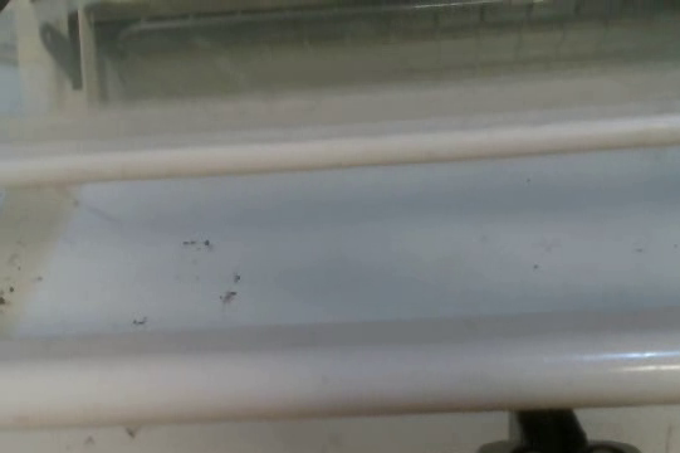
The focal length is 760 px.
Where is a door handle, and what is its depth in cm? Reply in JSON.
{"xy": [377, 378], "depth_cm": 14.5}
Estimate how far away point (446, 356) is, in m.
0.145
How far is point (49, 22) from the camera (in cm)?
35.1
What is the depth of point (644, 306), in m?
0.287
